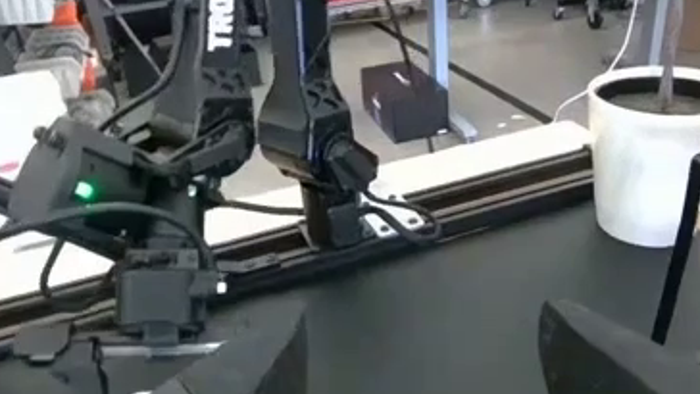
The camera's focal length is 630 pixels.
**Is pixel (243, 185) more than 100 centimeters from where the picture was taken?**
Yes

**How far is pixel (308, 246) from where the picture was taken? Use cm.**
About 61.7 centimeters

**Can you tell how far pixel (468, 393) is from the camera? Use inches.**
About 17.8 inches

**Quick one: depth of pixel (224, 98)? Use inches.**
About 18.0 inches

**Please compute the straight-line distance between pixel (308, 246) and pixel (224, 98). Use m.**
About 0.207 meters

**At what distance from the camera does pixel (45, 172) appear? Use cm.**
About 41.7 centimeters

